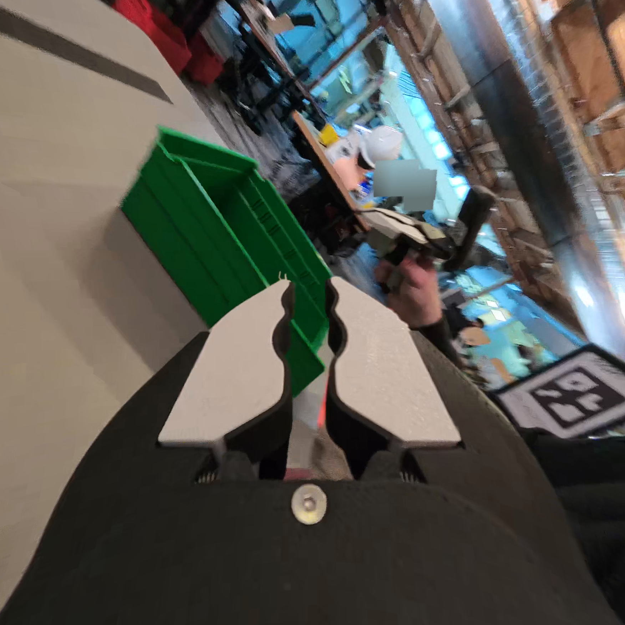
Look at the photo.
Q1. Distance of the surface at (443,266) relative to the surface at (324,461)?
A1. 34.3 cm

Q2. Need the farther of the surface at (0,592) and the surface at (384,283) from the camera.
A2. the surface at (384,283)

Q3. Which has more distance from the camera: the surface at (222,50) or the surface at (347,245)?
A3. the surface at (222,50)

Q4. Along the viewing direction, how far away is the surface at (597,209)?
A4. 308.9 cm

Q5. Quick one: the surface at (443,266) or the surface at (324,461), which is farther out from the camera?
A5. the surface at (443,266)

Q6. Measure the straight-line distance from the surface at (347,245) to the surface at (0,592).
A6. 225.2 cm

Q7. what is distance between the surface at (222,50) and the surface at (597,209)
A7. 474.6 cm

